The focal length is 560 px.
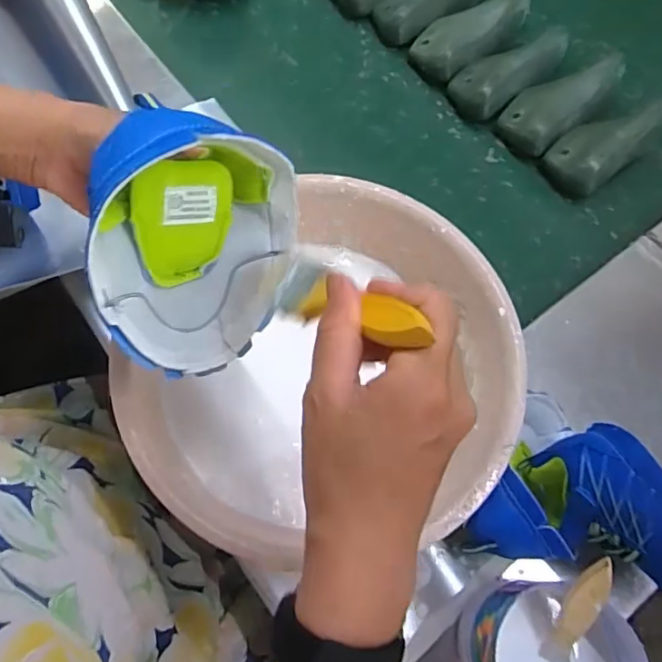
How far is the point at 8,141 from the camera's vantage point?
1.090 feet

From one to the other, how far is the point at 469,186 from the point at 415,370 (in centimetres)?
51.6

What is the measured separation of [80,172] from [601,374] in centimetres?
51.5

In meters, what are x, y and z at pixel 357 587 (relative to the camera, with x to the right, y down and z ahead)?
(0.011, 0.109, 0.241)

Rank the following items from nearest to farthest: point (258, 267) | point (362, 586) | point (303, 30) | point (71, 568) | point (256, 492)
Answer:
point (362, 586) → point (71, 568) → point (258, 267) → point (256, 492) → point (303, 30)

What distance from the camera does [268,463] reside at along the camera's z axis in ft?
1.540

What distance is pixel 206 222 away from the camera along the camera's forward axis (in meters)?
0.354

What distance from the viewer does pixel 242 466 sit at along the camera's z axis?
467 mm

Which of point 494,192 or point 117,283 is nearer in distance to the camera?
point 117,283

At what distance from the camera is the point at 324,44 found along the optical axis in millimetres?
749

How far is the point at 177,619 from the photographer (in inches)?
17.49

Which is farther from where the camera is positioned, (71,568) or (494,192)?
(494,192)

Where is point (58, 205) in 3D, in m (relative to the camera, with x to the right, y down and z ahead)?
(-0.295, -0.135, 0.586)

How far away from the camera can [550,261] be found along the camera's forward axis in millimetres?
664

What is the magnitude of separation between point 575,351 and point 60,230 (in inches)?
21.83

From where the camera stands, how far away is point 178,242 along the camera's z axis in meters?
0.351

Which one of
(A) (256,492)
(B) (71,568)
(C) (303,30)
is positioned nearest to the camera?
(B) (71,568)

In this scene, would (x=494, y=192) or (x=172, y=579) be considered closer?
(x=172, y=579)

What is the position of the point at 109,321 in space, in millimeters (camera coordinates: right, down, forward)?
(-130, -5, 320)

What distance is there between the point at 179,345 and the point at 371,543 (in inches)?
7.77

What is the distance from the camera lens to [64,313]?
2.242 ft

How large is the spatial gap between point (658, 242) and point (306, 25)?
0.515 meters

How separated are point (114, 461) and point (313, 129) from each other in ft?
1.510
